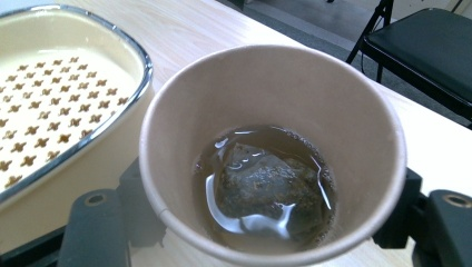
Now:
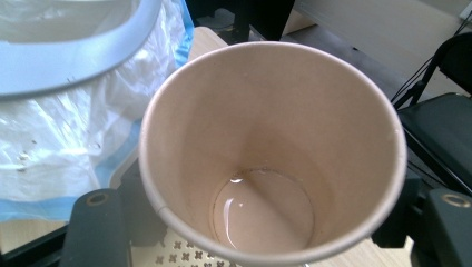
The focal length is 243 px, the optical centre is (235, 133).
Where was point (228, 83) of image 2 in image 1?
moved
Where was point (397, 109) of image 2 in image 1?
[369, 32]
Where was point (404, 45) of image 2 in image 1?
out of view
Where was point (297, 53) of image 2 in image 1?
moved
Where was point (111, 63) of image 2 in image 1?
out of view
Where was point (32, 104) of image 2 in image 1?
out of view
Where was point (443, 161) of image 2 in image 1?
[422, 72]
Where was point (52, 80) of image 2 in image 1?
out of view
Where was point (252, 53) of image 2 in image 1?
moved
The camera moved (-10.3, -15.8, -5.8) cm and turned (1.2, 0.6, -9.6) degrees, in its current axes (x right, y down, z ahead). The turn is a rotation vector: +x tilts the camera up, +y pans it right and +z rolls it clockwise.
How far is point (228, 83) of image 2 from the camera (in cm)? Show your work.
In image 1: it moved, so can't triangulate
Depth ≈ 10.1 cm
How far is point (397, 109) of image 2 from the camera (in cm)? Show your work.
In image 1: (369, 32)
Lens distortion: small
With the camera's turn undone = (369, 32) rotated by (-1.2, -0.6, 9.6) degrees = (379, 62)
Shift in y = 62 - 109 = -47 px
Pixels from centre = 62 - 133 = -71 px
Depth = (focal length · move down - pixels from centre · move ahead) / shift = (243 · (-15.8) - (-71) · (-5.8)) / (-47) = (-3839.4 - 411.8) / (-47) = -4251.2 / (-47) = 90.5 cm
